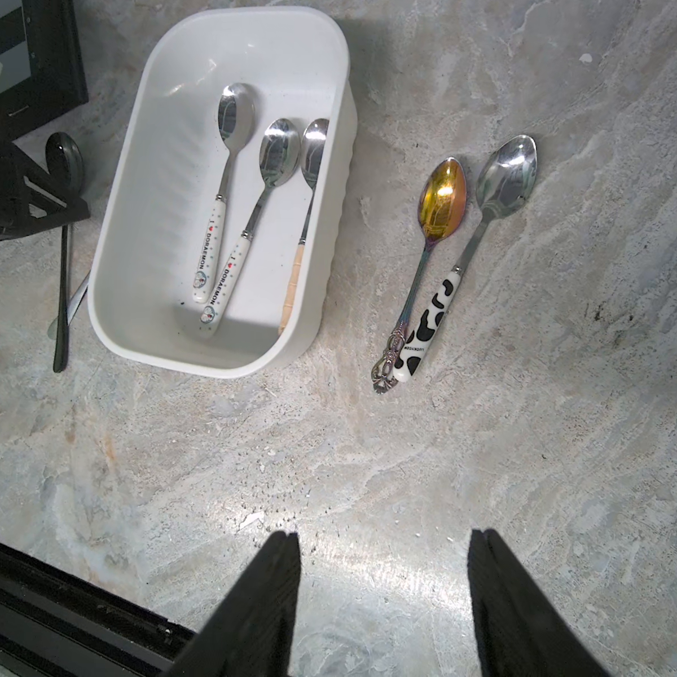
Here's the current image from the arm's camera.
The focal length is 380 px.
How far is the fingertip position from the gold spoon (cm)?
About 22.6 centimetres.
